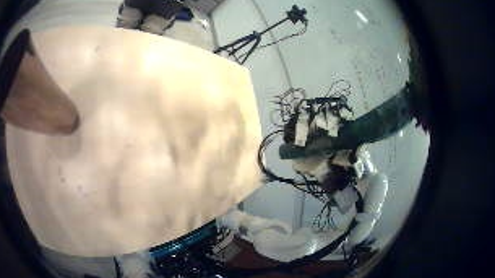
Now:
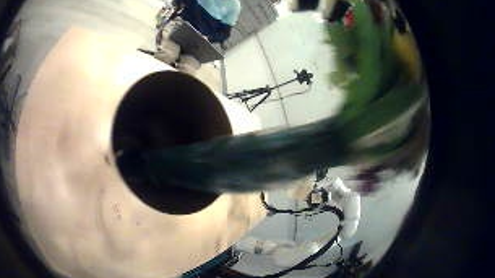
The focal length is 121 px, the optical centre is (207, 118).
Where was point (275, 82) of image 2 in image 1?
[266, 27]
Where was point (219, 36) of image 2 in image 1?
out of view
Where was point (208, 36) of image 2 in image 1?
out of view
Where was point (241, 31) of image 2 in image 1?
out of view
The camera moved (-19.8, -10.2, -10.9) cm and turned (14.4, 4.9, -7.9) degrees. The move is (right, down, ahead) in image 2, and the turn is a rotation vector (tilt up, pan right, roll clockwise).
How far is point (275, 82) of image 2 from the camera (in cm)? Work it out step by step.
Match in image 1: (266, 27)
Lens distortion: too large to triangulate
Depth ≈ 140.0 cm
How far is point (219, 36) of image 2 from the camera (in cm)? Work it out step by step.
Match in image 1: out of view, so can't triangulate
Depth ≈ 94.9 cm
